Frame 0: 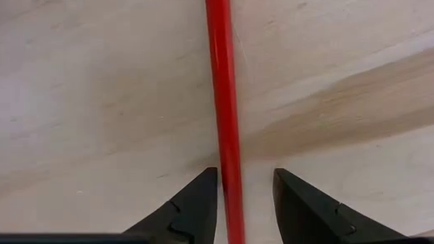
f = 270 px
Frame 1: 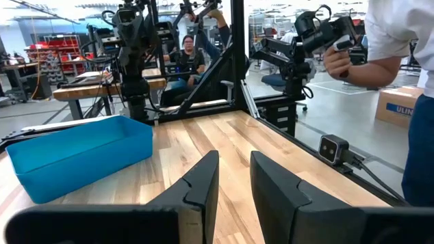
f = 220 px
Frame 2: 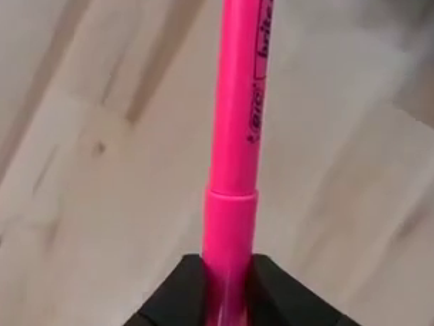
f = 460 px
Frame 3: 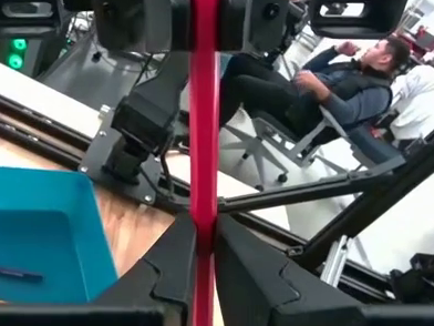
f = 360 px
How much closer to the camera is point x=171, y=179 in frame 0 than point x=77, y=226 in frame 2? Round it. 11 cm
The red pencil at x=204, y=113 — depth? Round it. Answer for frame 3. 9 cm
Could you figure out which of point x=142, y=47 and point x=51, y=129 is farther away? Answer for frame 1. point x=51, y=129
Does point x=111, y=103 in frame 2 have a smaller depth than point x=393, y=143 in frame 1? yes
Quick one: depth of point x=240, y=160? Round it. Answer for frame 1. 48 cm
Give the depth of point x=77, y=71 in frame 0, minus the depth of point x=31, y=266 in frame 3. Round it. -30 cm
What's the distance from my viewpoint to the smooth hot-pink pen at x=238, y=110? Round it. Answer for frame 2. 9 cm
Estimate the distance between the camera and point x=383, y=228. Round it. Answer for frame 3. 334 cm
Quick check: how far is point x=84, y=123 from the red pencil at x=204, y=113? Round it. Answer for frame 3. 60 cm
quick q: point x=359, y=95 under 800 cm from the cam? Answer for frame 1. yes
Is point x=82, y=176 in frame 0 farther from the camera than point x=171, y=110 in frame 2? no
